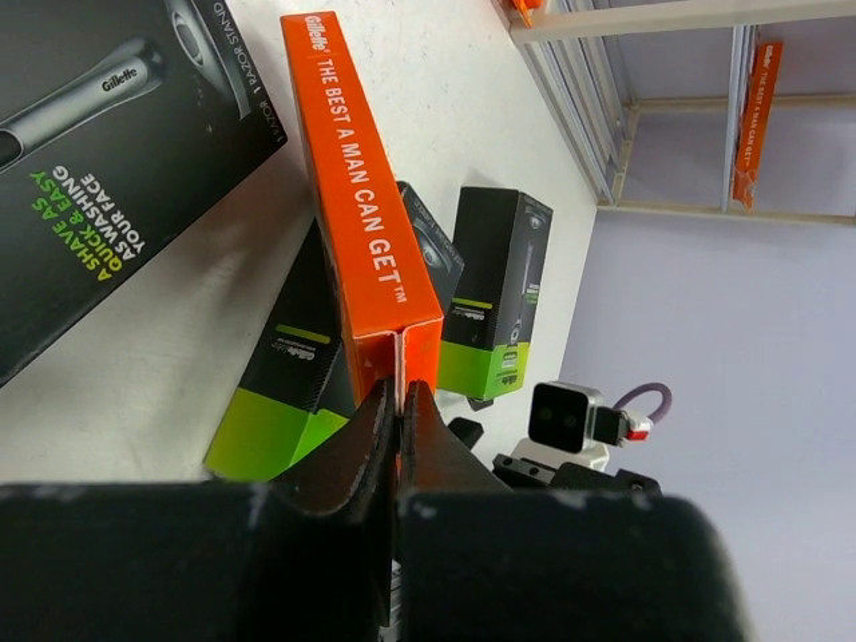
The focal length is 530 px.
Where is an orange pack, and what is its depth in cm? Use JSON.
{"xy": [768, 59], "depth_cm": 66.6}
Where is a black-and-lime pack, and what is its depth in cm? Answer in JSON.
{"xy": [500, 226], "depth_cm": 44.2}
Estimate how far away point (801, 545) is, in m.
0.72
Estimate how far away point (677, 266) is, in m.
0.85
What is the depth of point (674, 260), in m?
0.85
